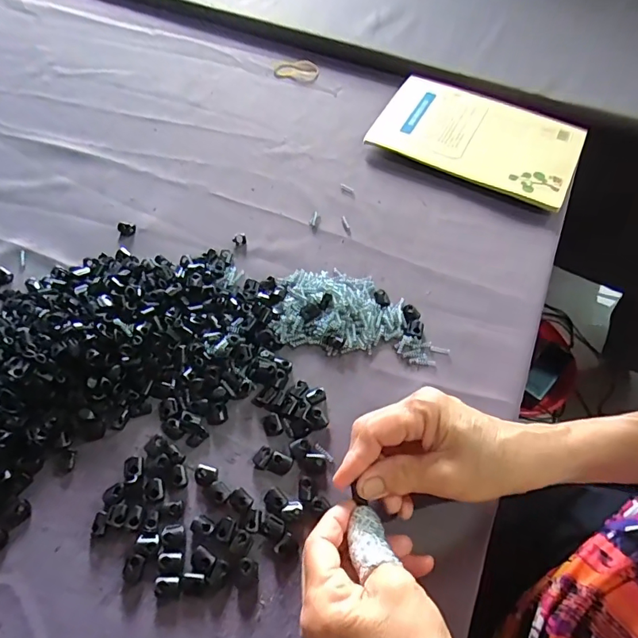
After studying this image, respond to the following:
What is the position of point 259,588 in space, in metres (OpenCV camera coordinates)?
(-0.037, 0.167, 0.287)

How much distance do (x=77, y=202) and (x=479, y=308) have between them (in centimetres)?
39.8

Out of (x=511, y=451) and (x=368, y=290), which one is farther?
(x=368, y=290)

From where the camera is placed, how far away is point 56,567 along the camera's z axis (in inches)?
11.54

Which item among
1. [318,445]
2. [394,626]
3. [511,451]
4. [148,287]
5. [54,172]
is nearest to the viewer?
[394,626]

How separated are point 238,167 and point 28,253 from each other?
21.7 centimetres

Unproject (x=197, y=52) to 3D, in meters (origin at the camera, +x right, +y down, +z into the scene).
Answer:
(-0.160, -0.351, 0.609)

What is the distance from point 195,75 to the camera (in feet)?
1.892

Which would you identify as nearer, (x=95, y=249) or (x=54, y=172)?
(x=95, y=249)

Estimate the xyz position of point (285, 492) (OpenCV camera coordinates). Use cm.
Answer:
(-2.3, 11.8, 31.4)

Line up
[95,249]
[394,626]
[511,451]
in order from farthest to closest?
[95,249] → [511,451] → [394,626]

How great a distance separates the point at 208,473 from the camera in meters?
0.318

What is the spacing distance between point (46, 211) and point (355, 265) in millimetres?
306

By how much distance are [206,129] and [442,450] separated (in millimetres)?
434

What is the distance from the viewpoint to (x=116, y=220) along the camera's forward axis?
1.464 feet

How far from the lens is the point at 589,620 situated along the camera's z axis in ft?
0.904

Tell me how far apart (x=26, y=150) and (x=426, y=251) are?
437 mm

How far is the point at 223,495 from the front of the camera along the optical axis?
310mm

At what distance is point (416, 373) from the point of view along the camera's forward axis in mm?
365

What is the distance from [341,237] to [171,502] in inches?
10.51

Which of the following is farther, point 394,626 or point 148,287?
point 148,287

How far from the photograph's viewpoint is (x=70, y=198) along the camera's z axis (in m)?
0.461
